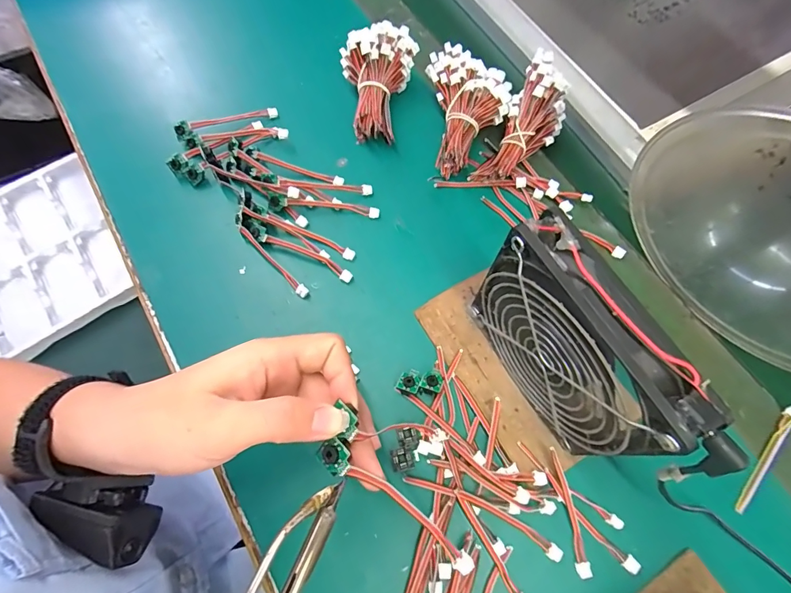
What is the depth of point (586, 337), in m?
0.215
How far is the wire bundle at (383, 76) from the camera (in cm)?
35.6
